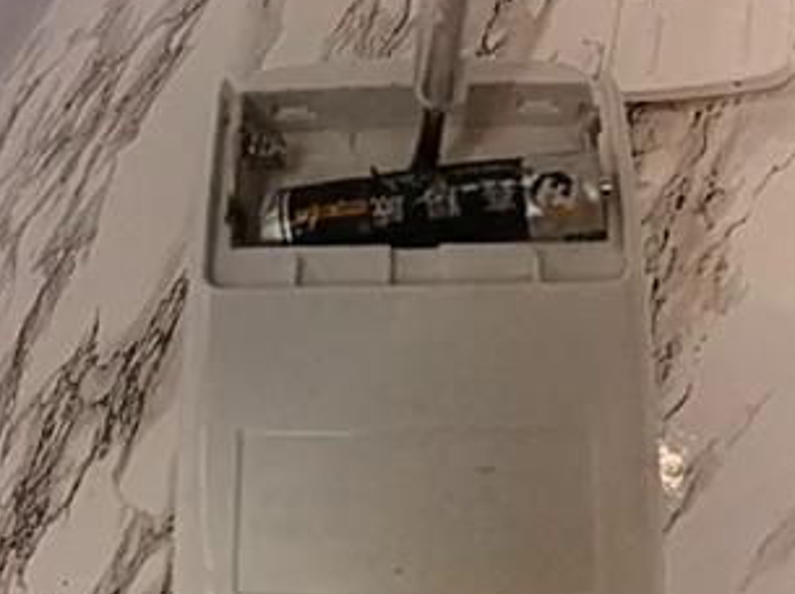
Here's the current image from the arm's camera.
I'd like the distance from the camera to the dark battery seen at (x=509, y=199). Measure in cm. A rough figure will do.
around 11 cm
